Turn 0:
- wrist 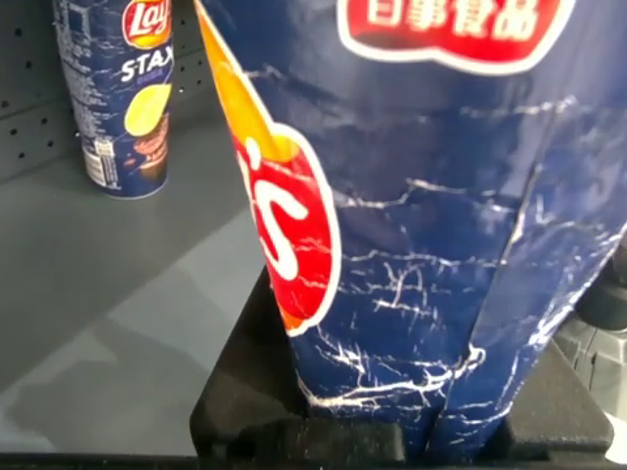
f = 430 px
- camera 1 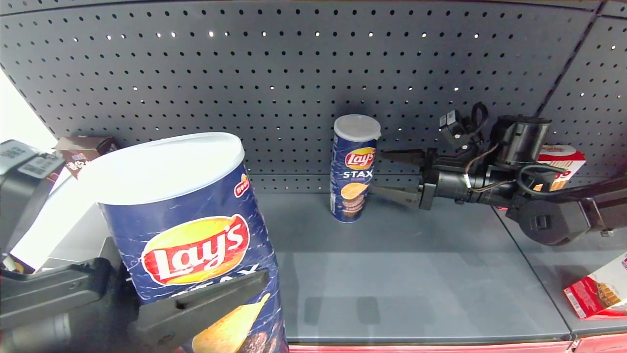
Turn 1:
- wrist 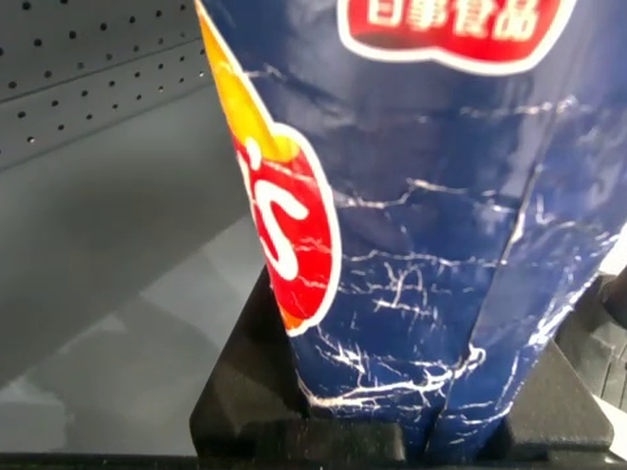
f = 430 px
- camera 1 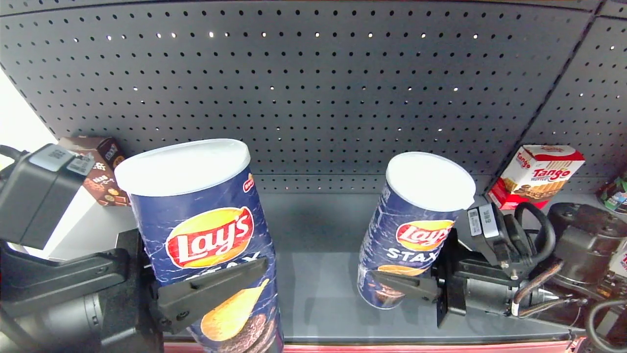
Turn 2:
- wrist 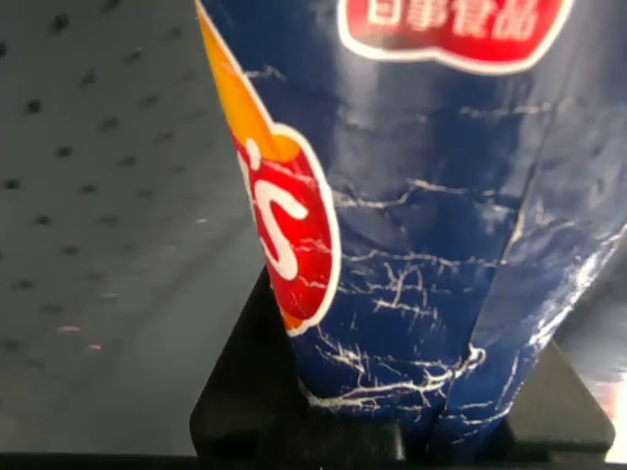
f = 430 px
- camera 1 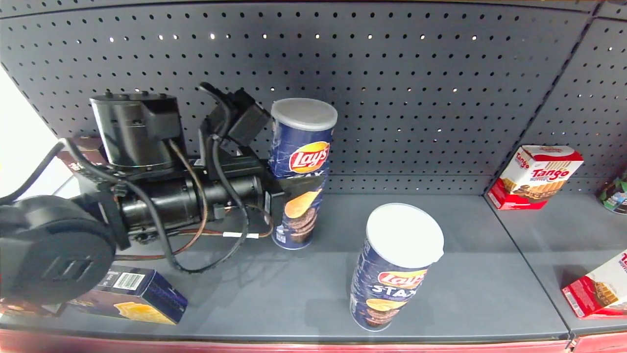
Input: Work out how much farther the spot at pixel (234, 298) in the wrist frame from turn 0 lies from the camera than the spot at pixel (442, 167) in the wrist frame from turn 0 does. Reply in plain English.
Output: The spot at pixel (234, 298) in the wrist frame from turn 0 is 310mm farther back.
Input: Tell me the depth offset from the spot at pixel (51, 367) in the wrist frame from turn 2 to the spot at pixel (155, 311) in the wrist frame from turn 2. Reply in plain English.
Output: The gap is 53mm.
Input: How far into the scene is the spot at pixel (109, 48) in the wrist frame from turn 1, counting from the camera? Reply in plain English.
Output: I'd estimate 353mm.
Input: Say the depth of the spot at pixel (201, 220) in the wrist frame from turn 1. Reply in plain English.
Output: Close to 367mm.
